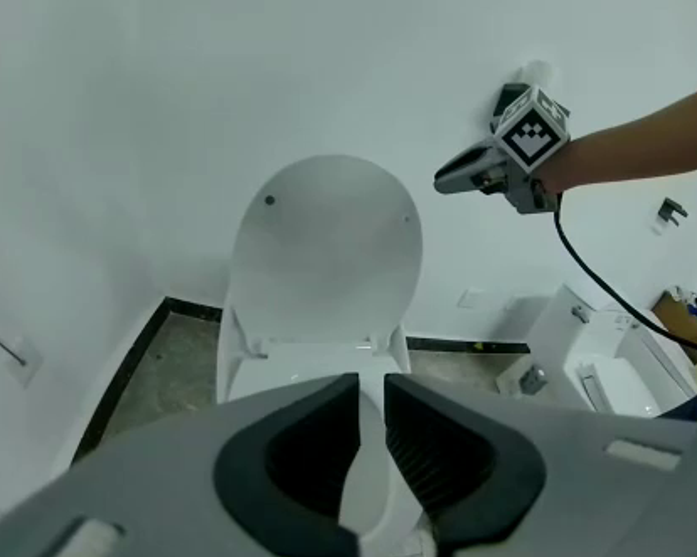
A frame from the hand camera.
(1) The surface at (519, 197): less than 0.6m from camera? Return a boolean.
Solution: true
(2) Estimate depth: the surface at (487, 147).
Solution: approximately 0.307m
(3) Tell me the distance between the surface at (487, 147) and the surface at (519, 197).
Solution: approximately 0.088m
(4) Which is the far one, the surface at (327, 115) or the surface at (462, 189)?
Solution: the surface at (327, 115)
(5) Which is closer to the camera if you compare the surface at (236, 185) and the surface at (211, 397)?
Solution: the surface at (236, 185)
